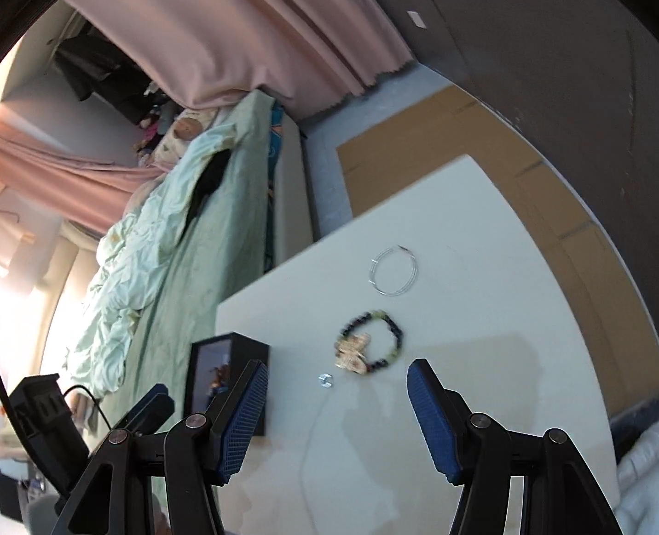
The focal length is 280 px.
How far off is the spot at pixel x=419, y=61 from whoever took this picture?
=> Around 126.7 centimetres.
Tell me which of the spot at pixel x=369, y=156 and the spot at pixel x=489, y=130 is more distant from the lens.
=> The spot at pixel x=369, y=156, by depth.
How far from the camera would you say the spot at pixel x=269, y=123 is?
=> About 112.1 centimetres.
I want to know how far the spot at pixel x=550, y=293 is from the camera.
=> Looks like 16.7 centimetres.
